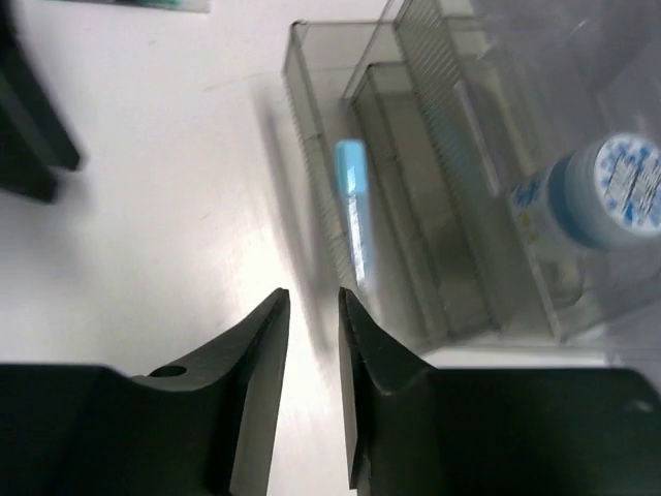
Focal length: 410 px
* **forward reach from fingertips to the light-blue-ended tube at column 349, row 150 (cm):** 16.9
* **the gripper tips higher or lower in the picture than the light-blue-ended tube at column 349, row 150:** lower
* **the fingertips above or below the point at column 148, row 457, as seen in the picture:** above
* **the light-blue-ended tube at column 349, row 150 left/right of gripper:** right
